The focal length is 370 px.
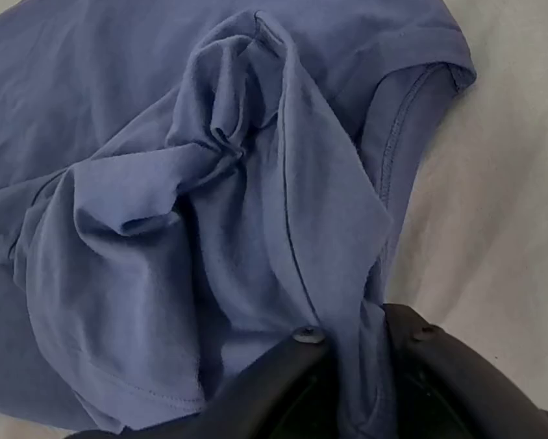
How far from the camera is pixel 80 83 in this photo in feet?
0.643

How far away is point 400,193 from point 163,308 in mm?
97

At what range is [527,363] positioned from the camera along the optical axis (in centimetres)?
11.4

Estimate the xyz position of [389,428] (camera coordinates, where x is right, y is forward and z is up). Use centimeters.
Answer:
(2.9, 9.4, -6.2)

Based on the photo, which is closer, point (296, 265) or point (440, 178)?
point (296, 265)

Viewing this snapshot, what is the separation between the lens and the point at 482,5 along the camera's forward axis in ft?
0.458

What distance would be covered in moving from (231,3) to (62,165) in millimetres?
130

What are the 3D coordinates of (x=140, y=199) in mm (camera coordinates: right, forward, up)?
(-49, 132, 6)

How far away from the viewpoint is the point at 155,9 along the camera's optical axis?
0.195 m

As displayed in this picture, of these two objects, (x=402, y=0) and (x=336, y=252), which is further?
(x=402, y=0)

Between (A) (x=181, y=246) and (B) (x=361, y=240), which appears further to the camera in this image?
(A) (x=181, y=246)

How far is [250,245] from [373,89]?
0.076 m

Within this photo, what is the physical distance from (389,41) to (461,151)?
2.17 inches

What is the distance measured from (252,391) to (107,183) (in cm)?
9.9

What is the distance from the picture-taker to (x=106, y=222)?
13.6 cm

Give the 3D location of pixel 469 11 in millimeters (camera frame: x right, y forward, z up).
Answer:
(92, 141, 101)

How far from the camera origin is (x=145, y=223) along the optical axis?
136mm

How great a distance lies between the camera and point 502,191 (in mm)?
128

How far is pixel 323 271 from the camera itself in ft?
0.360

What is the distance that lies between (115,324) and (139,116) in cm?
9.3

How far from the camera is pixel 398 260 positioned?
136 millimetres
